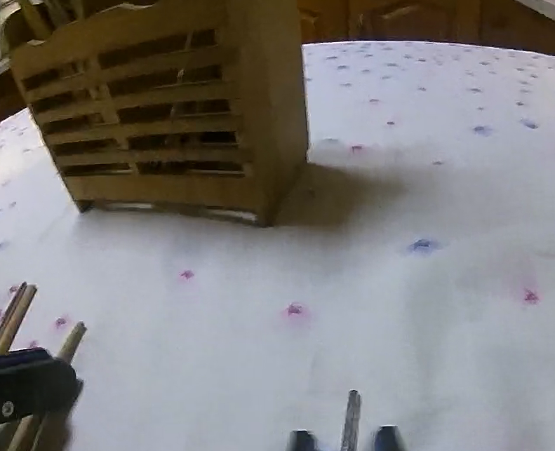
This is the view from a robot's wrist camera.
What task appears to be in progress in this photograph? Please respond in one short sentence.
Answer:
A gripper appears to be handling thin sticks on a table.
What depth would a depth sensor at the camera report for the spot at pixel (205,62)?
Answer:
16.4 cm
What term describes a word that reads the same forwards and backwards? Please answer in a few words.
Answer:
A palindrome.
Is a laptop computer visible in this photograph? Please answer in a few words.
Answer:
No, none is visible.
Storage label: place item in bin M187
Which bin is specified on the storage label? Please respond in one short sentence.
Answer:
The label specifies bin M187.
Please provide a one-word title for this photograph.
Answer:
Tabletop
